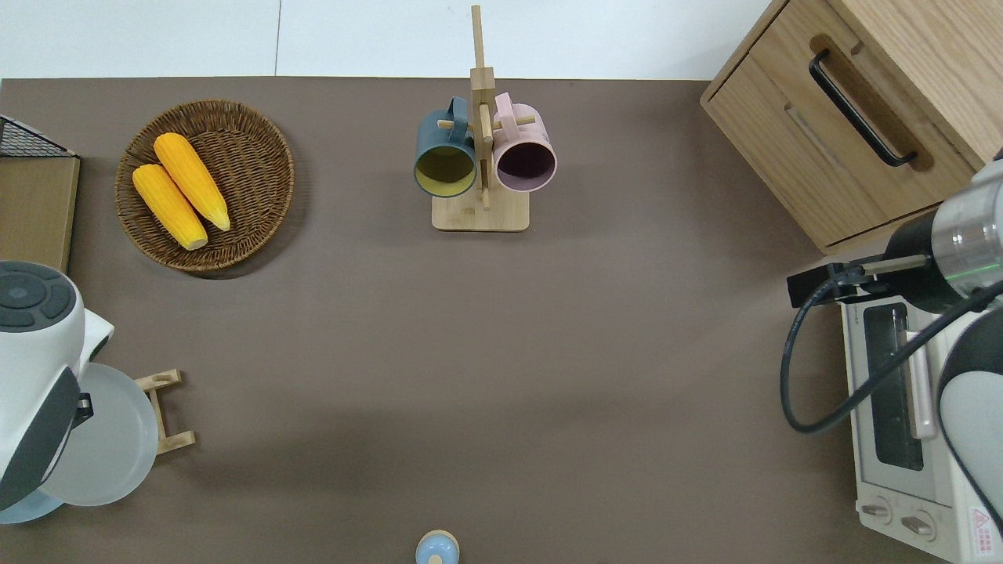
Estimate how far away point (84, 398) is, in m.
0.605
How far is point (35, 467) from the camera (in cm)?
38.6
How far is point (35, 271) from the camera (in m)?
0.407
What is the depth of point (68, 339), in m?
0.419
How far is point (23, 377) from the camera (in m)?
0.383
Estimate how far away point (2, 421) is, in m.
0.371
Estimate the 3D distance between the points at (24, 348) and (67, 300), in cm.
4.3
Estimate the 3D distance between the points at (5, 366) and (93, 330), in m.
0.177
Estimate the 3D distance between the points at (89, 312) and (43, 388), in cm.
17.7
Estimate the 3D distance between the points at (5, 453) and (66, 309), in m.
0.104
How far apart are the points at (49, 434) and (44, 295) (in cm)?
10.1
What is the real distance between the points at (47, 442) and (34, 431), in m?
0.013
